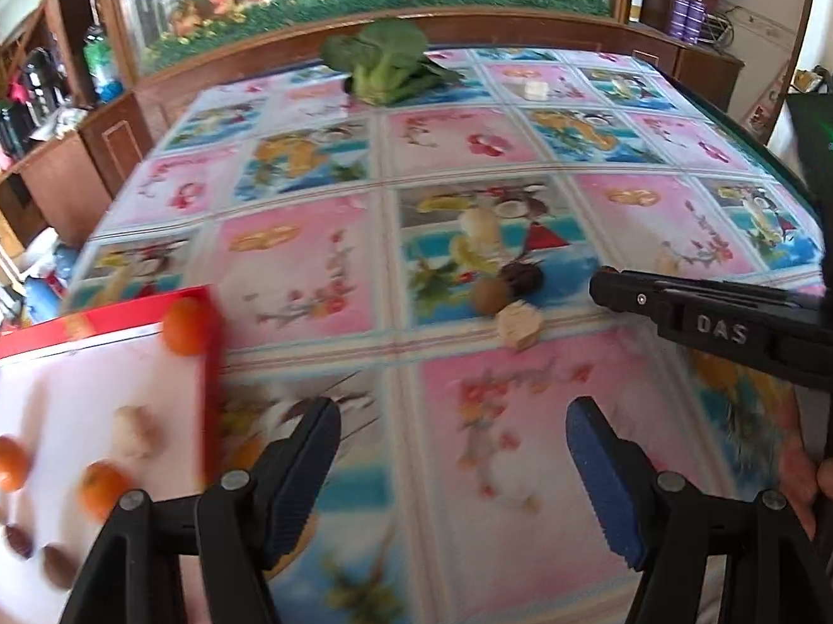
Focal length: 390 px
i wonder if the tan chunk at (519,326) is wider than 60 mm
No
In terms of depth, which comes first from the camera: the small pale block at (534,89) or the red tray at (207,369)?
red tray
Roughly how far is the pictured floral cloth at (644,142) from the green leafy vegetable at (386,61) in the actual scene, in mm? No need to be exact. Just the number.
292
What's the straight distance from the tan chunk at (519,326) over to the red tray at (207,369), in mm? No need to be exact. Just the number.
158
